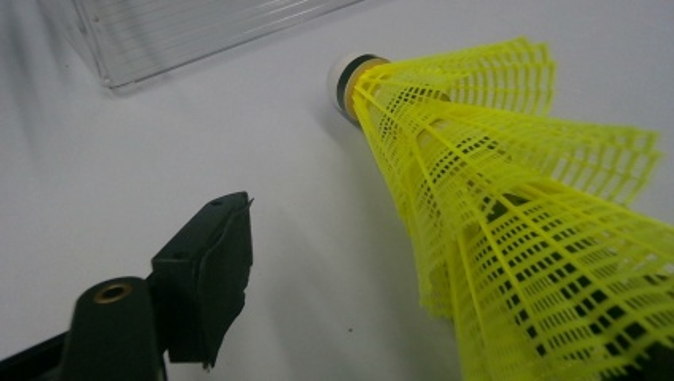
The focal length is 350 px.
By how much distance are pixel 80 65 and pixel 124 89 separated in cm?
3.7

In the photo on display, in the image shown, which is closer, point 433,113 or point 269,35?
point 433,113

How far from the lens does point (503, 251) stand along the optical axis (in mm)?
62

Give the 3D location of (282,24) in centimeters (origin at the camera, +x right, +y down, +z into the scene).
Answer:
(-3.1, -9.5, 19.6)

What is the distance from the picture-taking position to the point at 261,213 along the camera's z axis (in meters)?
0.129

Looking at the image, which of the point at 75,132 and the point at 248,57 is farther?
the point at 248,57

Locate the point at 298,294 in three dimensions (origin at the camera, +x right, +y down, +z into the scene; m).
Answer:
(-0.012, 0.034, 0.112)

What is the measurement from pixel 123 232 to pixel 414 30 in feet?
0.564

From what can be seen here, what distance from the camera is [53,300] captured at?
0.371ft

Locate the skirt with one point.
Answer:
(509, 197)

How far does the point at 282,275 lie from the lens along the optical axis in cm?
11.6

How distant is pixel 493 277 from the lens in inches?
2.42

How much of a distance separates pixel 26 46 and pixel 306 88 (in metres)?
0.164

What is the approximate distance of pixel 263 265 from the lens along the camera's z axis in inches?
4.63

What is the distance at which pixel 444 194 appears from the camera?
0.242 feet

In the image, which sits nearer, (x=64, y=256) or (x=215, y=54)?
(x=64, y=256)

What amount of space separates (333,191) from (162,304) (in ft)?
0.267

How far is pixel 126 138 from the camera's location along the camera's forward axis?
15.2cm
